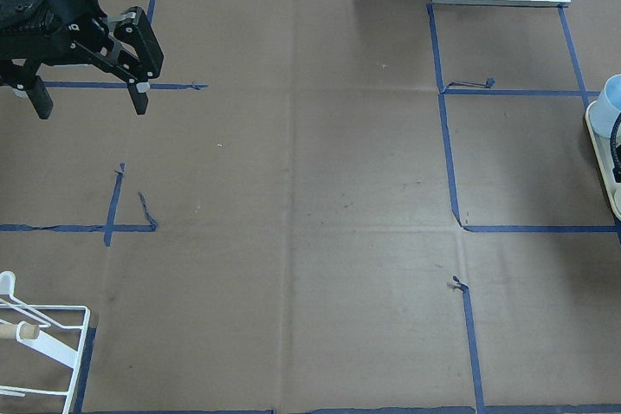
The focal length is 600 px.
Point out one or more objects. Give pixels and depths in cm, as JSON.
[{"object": "white wire cup rack", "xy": [1, 356], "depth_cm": 74.7}]
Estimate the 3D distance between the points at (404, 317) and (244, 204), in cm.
27.3
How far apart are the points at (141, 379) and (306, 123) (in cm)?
42.4
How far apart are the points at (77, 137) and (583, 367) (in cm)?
78.0
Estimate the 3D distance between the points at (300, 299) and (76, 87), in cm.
48.8
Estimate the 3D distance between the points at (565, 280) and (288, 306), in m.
0.381
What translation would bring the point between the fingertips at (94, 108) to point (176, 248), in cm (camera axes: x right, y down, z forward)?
1.1, 18.0, 25.2
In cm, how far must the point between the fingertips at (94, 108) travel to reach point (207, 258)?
32.0
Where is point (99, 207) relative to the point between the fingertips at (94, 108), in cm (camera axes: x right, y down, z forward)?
-10.5, 12.6, 27.6
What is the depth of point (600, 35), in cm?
105.7
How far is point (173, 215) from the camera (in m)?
0.859
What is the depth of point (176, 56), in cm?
99.1
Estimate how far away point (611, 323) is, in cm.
80.9
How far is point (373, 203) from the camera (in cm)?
87.6
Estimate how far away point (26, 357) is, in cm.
75.0
